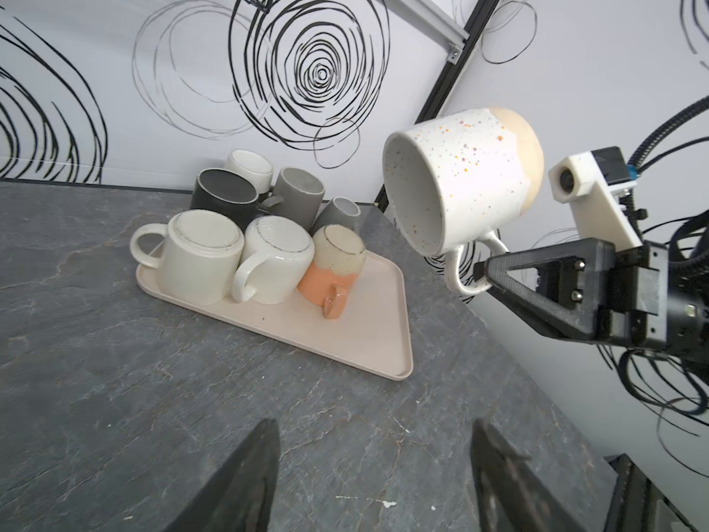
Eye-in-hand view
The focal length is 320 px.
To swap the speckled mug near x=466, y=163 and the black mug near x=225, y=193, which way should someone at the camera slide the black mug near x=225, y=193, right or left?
right
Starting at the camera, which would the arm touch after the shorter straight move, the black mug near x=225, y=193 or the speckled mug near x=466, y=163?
the speckled mug
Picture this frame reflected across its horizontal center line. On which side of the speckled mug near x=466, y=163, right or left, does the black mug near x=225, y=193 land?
left
